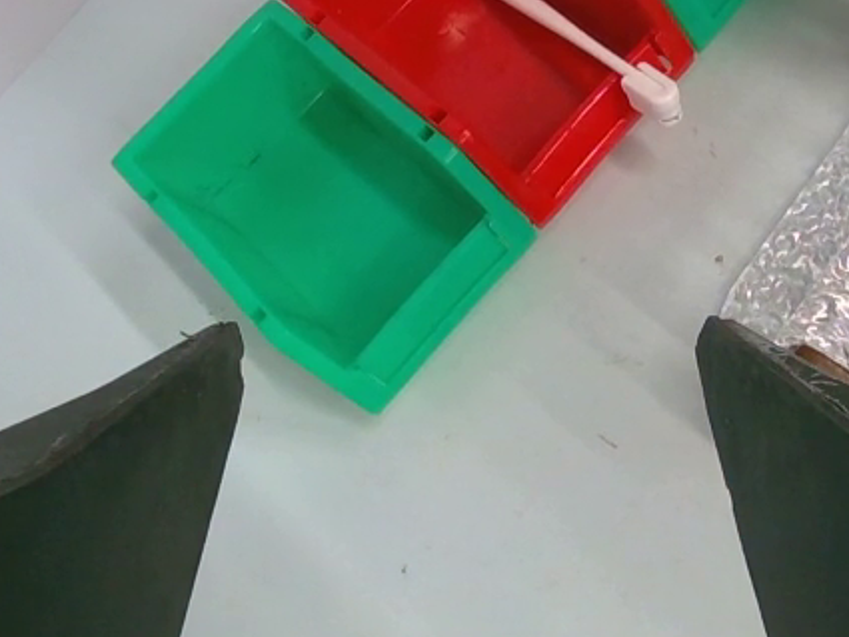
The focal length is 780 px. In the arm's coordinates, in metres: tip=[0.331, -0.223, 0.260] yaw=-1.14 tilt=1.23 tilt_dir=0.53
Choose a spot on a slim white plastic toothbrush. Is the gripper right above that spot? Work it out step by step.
Slim white plastic toothbrush: at (652, 94)
Where the gripper would land: (618, 420)
Error right in the picture ≈ 0.029 m
Error up in the picture ≈ 0.141 m
Picture right, in the arm's axes = (cos(yaw), sin(yaw)) = (cos(-1.14), sin(-1.14)) = (0.418, -0.909)
Picture up, in the arm's axes = (-sin(yaw), cos(yaw)) = (0.909, 0.418)
Move = error right * picture right + error up * picture up = 0.029 * (0.418, -0.909) + 0.141 * (0.909, 0.418) = (0.140, 0.033) m
Target = tip + move = (0.331, -0.223) + (0.140, 0.033) = (0.471, -0.190) m
Distance to move = sqrt(0.140^2 + 0.033^2) = 0.144 m
Lined up (within 0.02 m)? 0.144 >= 0.02, so no
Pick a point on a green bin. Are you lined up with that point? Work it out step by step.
Green bin: at (354, 234)
Where the gripper would land: (618, 420)
Error right in the picture ≈ -0.142 m
Error up in the picture ≈ 0.105 m
Picture right, in the arm's axes = (cos(yaw), sin(yaw)) = (cos(-1.14), sin(-1.14)) = (0.418, -0.909)
Picture up, in the arm's axes = (-sin(yaw), cos(yaw)) = (0.909, 0.418)
Move = error right * picture right + error up * picture up = -0.142 * (0.418, -0.909) + 0.105 * (0.909, 0.418) = (0.036, 0.173) m
Target = tip + move = (0.331, -0.223) + (0.036, 0.173) = (0.367, -0.050) m
Distance to move = sqrt(0.036^2 + 0.173^2) = 0.177 m
Lined up (within 0.02 m)? 0.177 >= 0.02, so no
